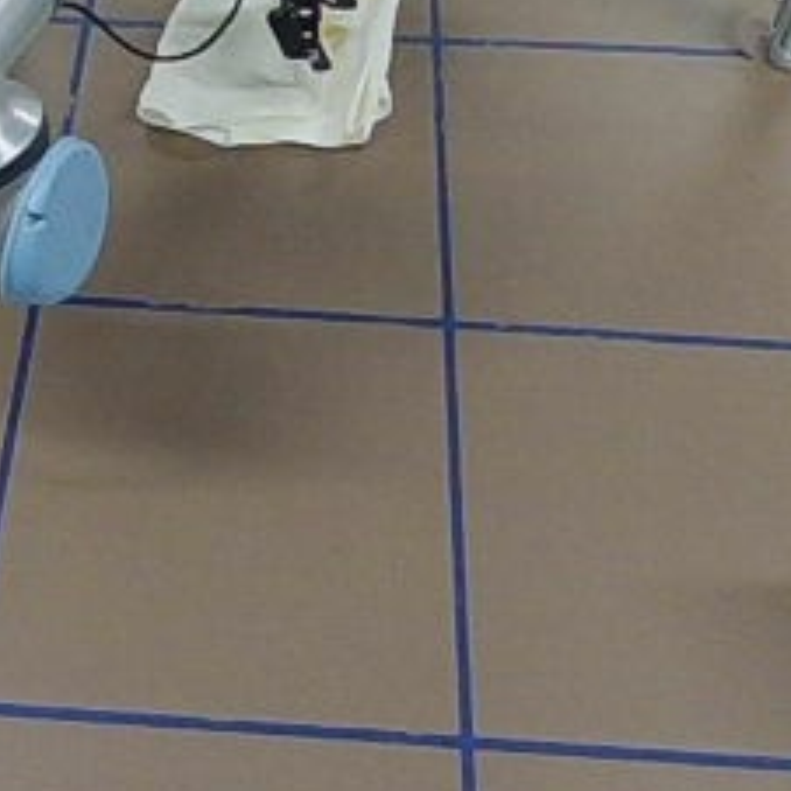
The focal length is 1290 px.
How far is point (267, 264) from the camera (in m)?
1.279
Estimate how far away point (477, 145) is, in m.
1.373
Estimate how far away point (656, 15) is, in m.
1.498
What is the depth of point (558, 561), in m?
1.097
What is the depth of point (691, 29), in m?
1.483
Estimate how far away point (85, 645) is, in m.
1.051
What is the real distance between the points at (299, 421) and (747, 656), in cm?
41.8
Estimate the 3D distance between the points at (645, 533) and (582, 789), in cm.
23.6
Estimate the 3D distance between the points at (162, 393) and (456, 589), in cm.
31.7
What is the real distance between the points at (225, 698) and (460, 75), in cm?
76.0
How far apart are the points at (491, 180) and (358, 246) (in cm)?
17.3
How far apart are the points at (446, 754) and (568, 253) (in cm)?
53.1
